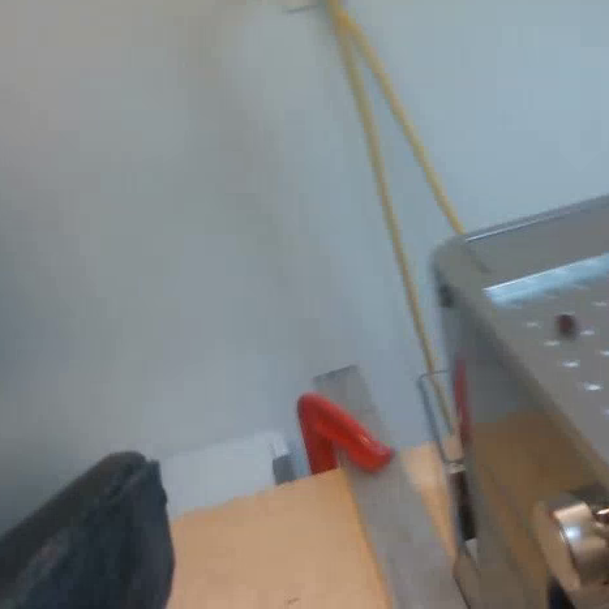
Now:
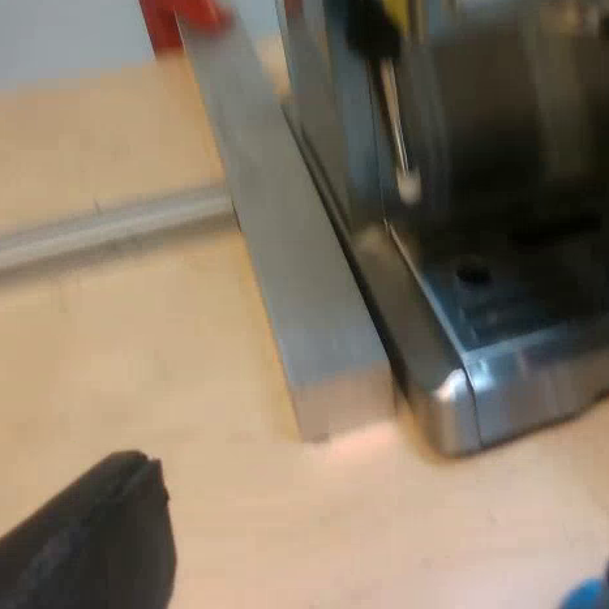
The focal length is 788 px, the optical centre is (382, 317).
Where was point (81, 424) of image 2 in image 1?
out of view
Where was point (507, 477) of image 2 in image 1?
out of view
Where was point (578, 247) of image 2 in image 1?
out of view
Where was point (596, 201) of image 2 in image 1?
out of view
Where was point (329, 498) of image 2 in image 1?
out of view
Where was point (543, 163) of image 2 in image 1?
out of view
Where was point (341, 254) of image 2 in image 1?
out of view
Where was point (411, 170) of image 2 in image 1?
out of view
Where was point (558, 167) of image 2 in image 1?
out of view
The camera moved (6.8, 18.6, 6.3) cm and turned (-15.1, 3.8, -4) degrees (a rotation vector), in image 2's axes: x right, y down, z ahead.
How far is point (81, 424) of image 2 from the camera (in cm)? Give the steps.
In image 1: out of view, so can't triangulate
Estimated depth ~ 44.0 cm
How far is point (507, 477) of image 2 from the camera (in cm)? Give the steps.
In image 1: out of view, so can't triangulate
Estimated depth ~ 39.7 cm
